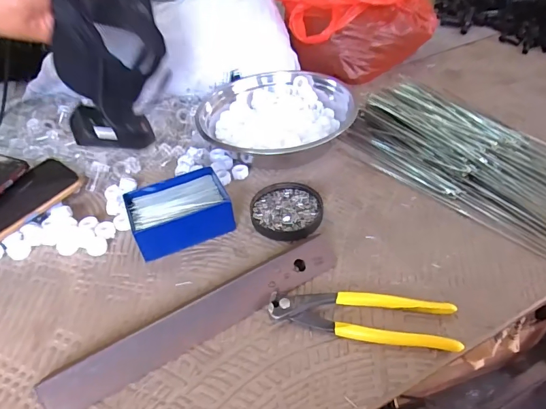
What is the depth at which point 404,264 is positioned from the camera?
41.4 centimetres

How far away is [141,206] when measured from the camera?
0.47 m

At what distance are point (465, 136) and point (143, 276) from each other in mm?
431

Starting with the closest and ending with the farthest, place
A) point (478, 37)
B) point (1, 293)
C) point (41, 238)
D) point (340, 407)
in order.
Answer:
point (340, 407), point (1, 293), point (41, 238), point (478, 37)

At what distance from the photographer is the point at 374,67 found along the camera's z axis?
708 millimetres

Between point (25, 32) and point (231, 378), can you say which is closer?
point (231, 378)

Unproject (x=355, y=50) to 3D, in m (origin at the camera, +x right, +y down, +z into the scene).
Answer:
(0.141, -0.266, 0.687)

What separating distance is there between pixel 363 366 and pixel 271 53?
510 millimetres

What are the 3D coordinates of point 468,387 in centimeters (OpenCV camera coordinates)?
(53.7, 50.3, 109.3)

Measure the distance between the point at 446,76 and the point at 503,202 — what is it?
363 millimetres

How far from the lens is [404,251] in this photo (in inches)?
16.85

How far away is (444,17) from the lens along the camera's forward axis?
917 millimetres

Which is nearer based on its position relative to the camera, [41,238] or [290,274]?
[290,274]

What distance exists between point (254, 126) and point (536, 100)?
462 millimetres

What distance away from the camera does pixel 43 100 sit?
0.70m

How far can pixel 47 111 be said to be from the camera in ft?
2.24

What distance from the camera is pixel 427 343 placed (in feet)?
1.12

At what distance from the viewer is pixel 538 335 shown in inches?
38.02

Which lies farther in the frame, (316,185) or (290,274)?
(316,185)

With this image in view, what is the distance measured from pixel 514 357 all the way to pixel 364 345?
0.99 m

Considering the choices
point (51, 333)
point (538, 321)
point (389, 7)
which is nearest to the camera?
point (51, 333)

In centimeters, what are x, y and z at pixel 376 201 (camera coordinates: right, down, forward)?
(12.8, -0.4, 49.0)

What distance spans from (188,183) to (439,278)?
0.986 feet
